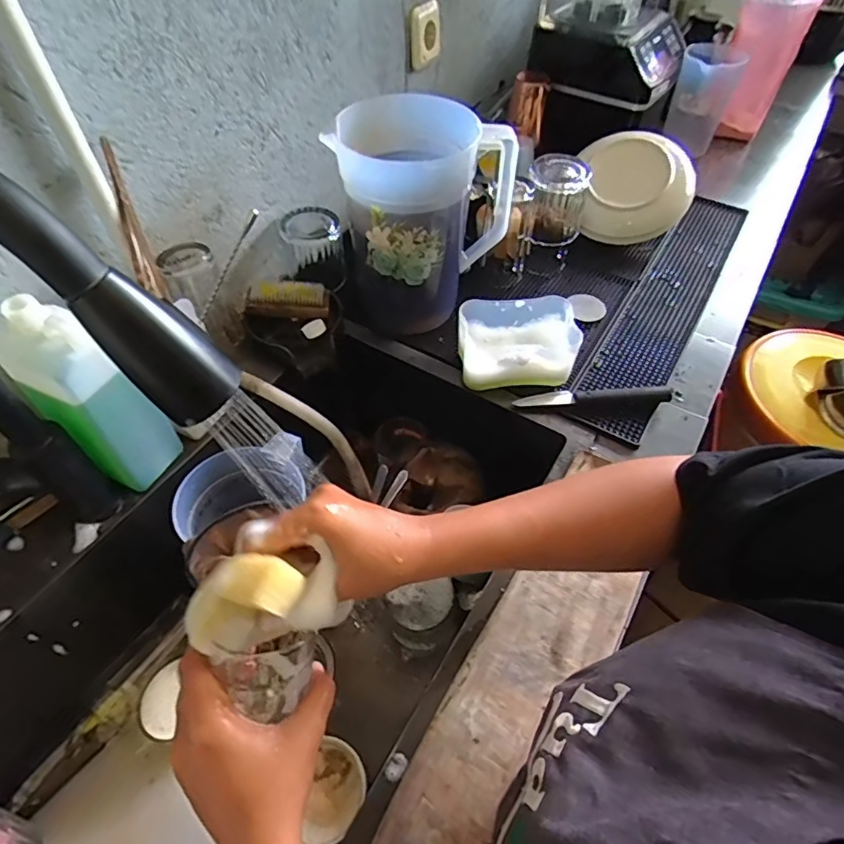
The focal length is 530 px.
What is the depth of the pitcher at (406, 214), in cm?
66.6
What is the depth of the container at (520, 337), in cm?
66.2
